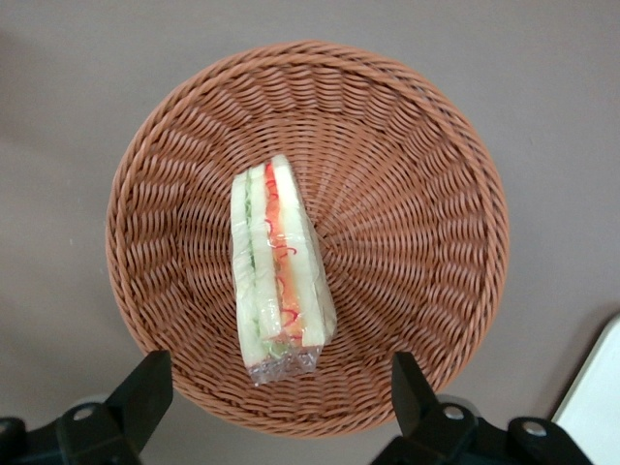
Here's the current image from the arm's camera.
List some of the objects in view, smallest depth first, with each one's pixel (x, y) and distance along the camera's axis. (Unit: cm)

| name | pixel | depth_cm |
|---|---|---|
| wrapped sandwich | [286, 310] | 21.4 |
| brown wicker basket | [405, 201] | 30.5 |
| white rectangular object | [589, 412] | 34.1 |

